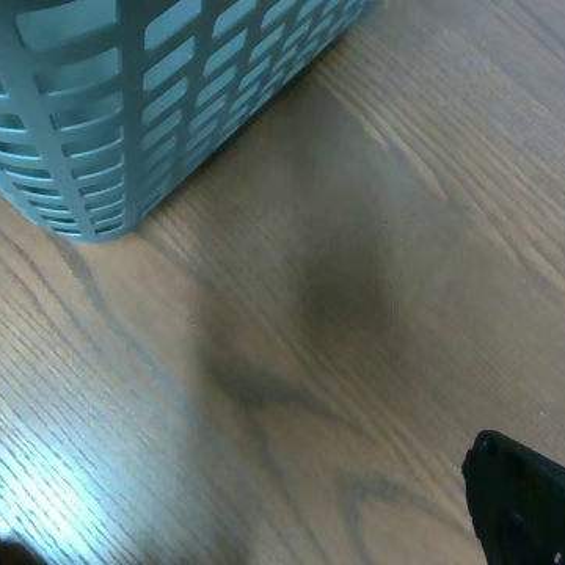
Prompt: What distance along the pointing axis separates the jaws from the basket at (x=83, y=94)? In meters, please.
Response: About 0.11 m.

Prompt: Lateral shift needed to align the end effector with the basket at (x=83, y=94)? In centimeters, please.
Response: 4 cm to the left.

